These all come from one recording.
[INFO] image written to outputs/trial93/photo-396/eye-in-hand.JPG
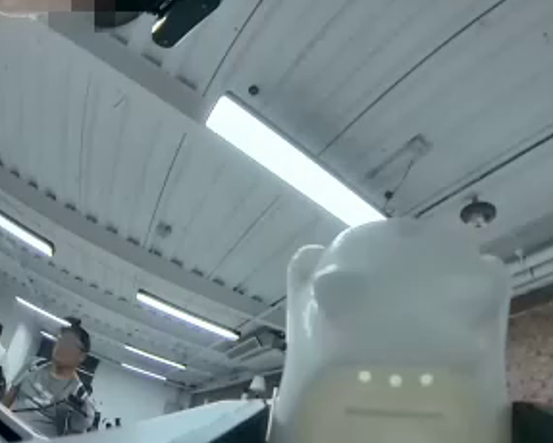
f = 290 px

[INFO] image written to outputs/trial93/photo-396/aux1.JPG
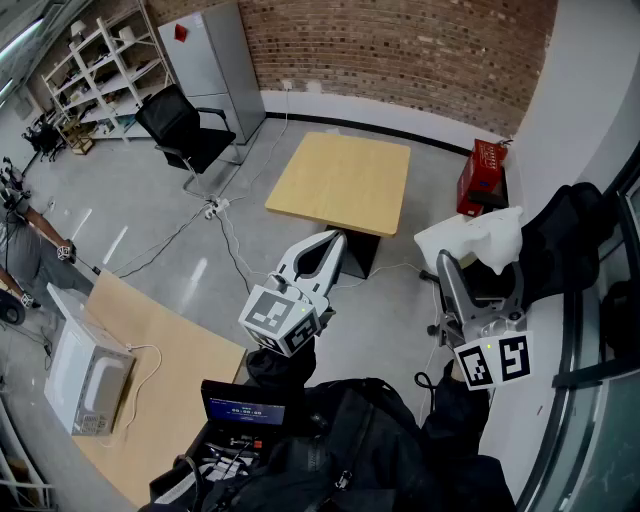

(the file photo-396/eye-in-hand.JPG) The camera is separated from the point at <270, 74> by 1.45 meters.
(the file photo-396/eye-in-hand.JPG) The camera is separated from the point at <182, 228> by 2.59 meters.
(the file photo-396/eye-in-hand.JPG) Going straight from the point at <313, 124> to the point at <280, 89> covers 0.25 meters.
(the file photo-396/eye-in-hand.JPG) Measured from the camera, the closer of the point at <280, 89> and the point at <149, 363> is the point at <280, 89>.
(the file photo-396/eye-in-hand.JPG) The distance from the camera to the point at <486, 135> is 1.27 meters.
